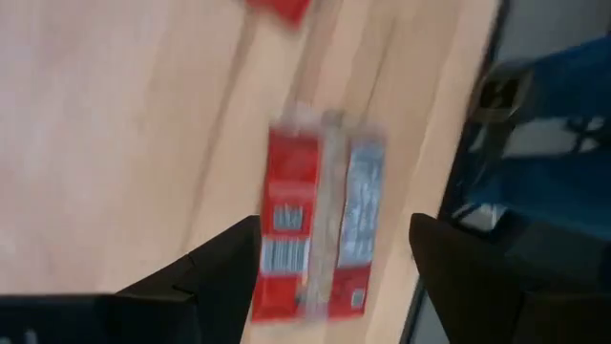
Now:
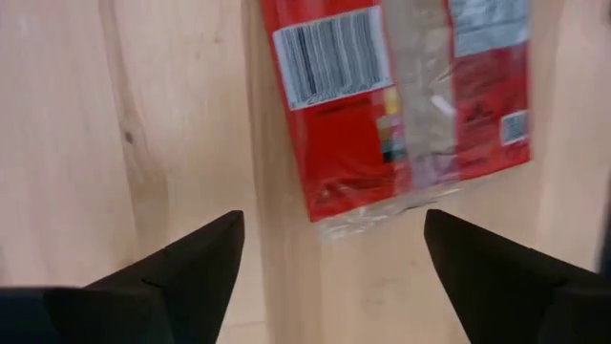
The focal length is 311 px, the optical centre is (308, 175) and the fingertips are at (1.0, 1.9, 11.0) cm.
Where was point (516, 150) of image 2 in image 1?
[356, 310]
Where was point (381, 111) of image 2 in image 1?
[299, 281]
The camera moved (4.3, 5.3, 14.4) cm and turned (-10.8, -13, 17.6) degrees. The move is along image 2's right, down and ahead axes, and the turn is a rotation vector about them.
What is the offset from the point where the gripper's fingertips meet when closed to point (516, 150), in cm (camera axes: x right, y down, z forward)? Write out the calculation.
Same point in image 1: (356, 310)
Lens distortion: small
With the camera's turn undone = (356, 310) rotated by (10.8, 13, -17.6) degrees = (458, 221)
Shift in y = 221 - 150 = 71 px
Pixels from centre = 221 - 175 = 46 px
Depth = (focal length · move down - pixels from centre · move ahead) / shift = (311 · 5.3 - 46 · 14.4) / 71 = (1648.3 - 662.4) / 71 = 985.9 / 71 = 13.9 cm
Right of the camera = (x - centre x) · depth / focal length = (516 - 308) · 13.9 / 311 = 9.3 cm
Down from the camera = (y - centre y) · depth / focal length = (150 - 175) · 13.9 / 311 = -1.1 cm
From the fingertips = (right, down, depth) - fingertips = (9.3, -1.1, 13.9) - (1.0, 1.9, 11.0) = (8.3, -3.0, 2.9) cm
Is that point where the fingertips would close? no
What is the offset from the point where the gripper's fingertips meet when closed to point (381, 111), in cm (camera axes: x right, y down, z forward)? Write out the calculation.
Same point in image 1: (299, 281)
Lens distortion: small
With the camera's turn undone = (299, 281) rotated by (10.8, 13, -17.6) degrees = (392, 209)
Shift in y = 209 - 111 = 98 px
Pixels from centre = 209 - 175 = 34 px
Depth = (focal length · move down - pixels from centre · move ahead) / shift = (311 · 5.3 - 34 · 14.4) / 98 = (1648.3 - 489.6) / 98 = 1158.7 / 98 = 11.8 cm
Right of the camera = (x - centre x) · depth / focal length = (381 - 308) · 11.8 / 311 = 2.8 cm
Down from the camera = (y - centre y) · depth / focal length = (111 - 175) · 11.8 / 311 = -2.4 cm
From the fingertips = (right, down, depth) - fingertips = (2.8, -2.4, 11.8) - (1.0, 1.9, 11.0) = (1.8, -4.3, 0.8) cm
Is that point where the fingertips would close? no
